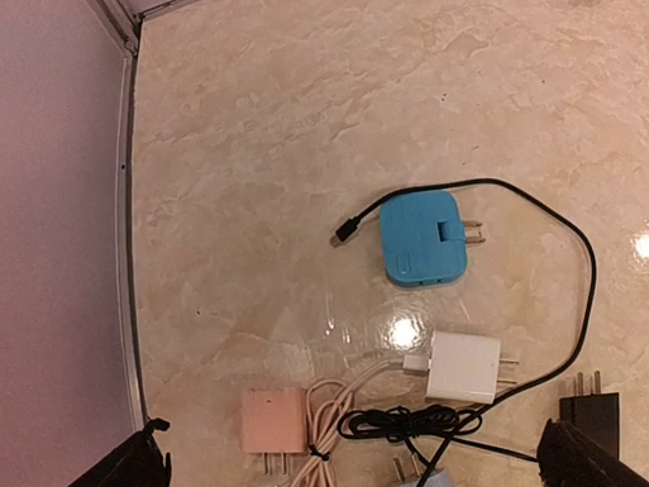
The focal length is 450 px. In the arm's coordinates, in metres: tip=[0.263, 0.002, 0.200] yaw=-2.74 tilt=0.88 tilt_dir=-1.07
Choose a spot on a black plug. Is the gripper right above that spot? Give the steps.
Black plug: pixel (592, 413)
Going straight down, the gripper lands at: (387, 434)
Gap right in the image ≈ 0.130 m
Gap up in the image ≈ -0.001 m
Image right, in the arm's axes = (cos(yaw), sin(yaw)) = (cos(-2.74), sin(-2.74)) = (-0.920, -0.391)
Image up, in the arm's axes = (-sin(yaw), cos(yaw)) = (0.391, -0.920)
Move = gap right × image right + gap up × image up = 0.130 × (-0.920, -0.391) + (-0.001) × (0.391, -0.920) = (-0.120, -0.050) m
Goal = tip + move = (0.263, 0.002) + (-0.120, -0.050) = (0.143, -0.048) m
Distance to move = √((-0.120)² + (-0.050)²) = 0.130 m
Lined up (within 0.02 m)? 0.130 ≥ 0.02, so no
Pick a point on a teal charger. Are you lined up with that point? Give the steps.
Teal charger: pixel (424, 238)
Going straight down, the gripper lands at: (387, 434)
Gap right in the image ≈ 0.031 m
Gap up in the image ≈ 0.128 m
Image right, in the arm's axes = (cos(yaw), sin(yaw)) = (cos(-2.74), sin(-2.74)) = (-0.920, -0.391)
Image up, in the arm's axes = (-sin(yaw), cos(yaw)) = (0.391, -0.920)
Move = gap right × image right + gap up × image up = 0.031 × (-0.920, -0.391) + 0.128 × (0.391, -0.920) = (0.022, -0.130) m
Goal = tip + move = (0.263, 0.002) + (0.022, -0.130) = (0.285, -0.128) m
Distance to move = √(0.022² + (-0.130)²) = 0.132 m
Lined up (within 0.02 m)? 0.132 ≥ 0.02, so no
